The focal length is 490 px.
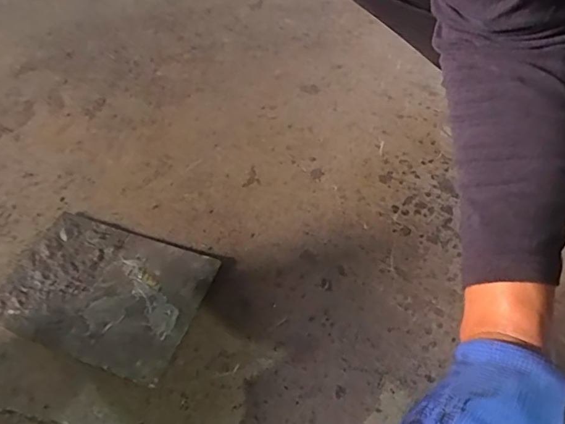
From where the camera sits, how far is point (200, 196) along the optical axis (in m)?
0.574

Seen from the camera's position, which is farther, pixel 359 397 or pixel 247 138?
pixel 247 138

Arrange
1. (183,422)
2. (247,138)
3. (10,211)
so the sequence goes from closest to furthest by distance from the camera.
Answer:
1. (183,422)
2. (10,211)
3. (247,138)

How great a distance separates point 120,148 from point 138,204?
0.325 ft

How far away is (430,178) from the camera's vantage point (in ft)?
1.926

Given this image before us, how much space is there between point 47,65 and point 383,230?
53.8 centimetres

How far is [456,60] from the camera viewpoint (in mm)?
365

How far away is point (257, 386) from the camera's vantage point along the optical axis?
43.3 centimetres

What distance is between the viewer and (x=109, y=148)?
621mm

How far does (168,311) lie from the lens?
47.4 cm

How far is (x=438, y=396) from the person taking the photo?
282 mm

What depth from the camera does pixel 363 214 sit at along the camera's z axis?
553 millimetres

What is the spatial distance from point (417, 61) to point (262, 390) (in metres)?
0.522

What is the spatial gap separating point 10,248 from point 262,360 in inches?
11.01

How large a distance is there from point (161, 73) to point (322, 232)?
358 mm

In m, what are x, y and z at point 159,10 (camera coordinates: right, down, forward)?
(-0.205, -0.336, 0.834)

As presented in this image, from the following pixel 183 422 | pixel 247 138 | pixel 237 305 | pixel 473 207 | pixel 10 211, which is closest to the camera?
pixel 473 207

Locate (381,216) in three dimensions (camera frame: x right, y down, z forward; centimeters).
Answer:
(11.3, 0.5, 55.0)

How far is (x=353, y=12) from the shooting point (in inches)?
31.86

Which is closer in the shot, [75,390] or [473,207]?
[473,207]

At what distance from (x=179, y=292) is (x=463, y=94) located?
313 mm

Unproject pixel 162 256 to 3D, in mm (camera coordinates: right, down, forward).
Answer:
(-123, 46, 513)

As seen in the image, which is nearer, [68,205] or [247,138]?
[68,205]
